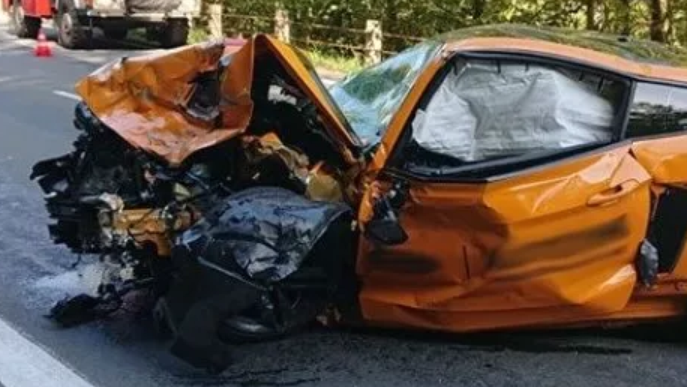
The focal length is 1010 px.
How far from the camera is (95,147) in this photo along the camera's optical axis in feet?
15.4

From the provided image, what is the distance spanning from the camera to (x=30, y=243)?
227 inches

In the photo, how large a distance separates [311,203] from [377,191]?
272 mm

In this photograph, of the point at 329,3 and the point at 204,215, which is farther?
the point at 329,3

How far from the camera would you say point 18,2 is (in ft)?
74.1

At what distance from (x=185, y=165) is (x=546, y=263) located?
1.63m

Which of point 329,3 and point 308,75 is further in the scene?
point 329,3

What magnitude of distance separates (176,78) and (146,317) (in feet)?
3.69

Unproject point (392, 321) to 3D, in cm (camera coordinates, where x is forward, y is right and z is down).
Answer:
(422, 20, 53)

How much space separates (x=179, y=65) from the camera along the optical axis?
15.7 ft

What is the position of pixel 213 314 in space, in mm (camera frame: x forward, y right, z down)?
(3878, -495, 461)

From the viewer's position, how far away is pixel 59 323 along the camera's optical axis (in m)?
4.48

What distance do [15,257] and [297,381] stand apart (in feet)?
7.51

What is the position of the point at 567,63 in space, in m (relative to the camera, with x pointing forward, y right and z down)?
(4.14, 0.93, -0.54)

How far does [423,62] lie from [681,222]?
4.30 feet

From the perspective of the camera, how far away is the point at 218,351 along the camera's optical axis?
12.9ft

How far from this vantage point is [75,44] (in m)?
19.7

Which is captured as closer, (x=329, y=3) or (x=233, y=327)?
(x=233, y=327)

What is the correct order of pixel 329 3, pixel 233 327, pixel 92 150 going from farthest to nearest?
pixel 329 3 → pixel 92 150 → pixel 233 327

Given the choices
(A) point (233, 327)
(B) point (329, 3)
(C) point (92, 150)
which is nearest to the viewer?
(A) point (233, 327)

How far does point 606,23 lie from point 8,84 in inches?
333

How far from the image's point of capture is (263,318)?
3.95m

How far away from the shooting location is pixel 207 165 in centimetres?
451
